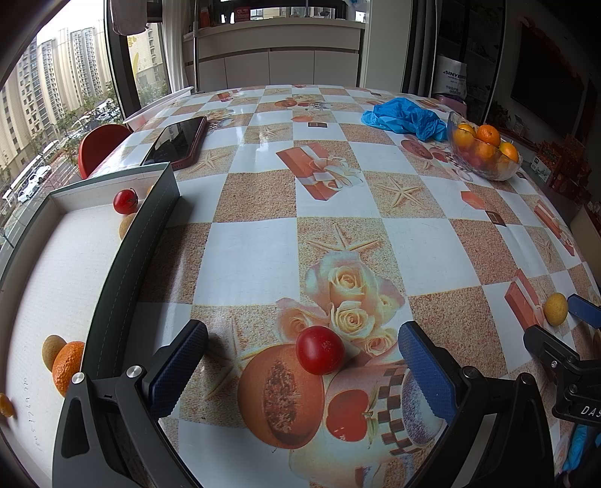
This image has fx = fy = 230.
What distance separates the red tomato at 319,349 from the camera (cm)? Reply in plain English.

9.3cm, roughly.

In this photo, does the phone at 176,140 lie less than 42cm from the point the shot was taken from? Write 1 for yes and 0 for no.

1

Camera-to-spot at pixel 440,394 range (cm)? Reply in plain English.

It's about 6.0cm away.

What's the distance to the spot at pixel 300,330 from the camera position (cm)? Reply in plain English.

Around 11.5cm.

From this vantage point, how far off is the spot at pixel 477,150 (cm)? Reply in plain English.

About 20.0cm from the camera.

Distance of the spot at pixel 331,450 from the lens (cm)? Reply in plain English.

It's roughly 7.8cm from the lens.

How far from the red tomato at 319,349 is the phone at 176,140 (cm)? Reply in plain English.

30.2cm

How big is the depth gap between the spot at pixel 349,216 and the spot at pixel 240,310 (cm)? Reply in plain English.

Roughly 4.6cm farther from the camera.

